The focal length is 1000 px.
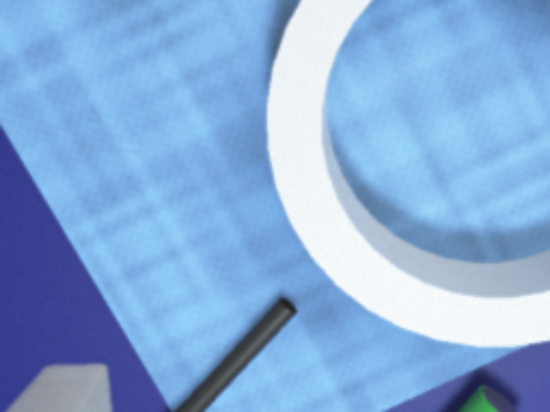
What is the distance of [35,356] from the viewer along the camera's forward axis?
255 millimetres

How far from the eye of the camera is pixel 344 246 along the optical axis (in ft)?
0.702

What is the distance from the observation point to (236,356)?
244mm

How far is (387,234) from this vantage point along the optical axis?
0.764 feet

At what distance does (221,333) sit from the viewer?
248 mm

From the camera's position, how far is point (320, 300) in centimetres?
24.3

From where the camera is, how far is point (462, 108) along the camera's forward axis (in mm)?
227

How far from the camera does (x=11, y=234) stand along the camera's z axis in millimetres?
247
